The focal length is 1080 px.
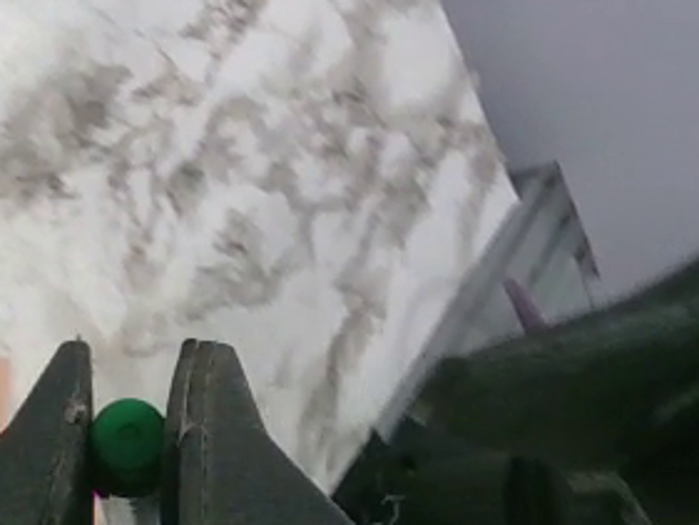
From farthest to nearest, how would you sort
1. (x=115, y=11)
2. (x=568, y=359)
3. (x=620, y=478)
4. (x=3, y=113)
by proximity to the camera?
1. (x=115, y=11)
2. (x=3, y=113)
3. (x=620, y=478)
4. (x=568, y=359)

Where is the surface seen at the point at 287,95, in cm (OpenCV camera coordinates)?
(-3.1, -7.9, 50.8)

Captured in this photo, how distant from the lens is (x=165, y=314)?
1.345 ft

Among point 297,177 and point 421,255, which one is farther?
point 421,255

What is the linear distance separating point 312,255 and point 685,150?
0.316 meters

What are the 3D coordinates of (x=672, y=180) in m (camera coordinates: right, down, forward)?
(0.204, -0.054, 0.727)

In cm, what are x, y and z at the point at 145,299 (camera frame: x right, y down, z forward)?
(-7.8, 1.4, 40.2)

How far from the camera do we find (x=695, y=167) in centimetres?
71.8

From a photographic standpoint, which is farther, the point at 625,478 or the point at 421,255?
the point at 421,255

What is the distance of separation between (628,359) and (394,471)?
31.4cm

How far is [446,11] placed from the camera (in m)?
0.716

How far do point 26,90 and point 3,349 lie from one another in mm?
92

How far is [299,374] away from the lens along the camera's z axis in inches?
18.89

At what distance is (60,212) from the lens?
371 millimetres

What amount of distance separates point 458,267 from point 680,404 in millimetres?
401

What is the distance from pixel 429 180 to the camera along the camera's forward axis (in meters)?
0.617

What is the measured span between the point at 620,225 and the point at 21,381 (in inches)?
20.18

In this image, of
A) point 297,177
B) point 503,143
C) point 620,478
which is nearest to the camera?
point 620,478

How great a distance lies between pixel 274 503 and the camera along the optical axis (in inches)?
3.49

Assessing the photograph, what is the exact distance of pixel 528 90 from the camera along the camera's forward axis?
2.394ft

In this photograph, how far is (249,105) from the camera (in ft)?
1.573

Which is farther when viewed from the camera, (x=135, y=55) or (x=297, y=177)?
(x=297, y=177)

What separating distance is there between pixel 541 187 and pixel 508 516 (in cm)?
31.7
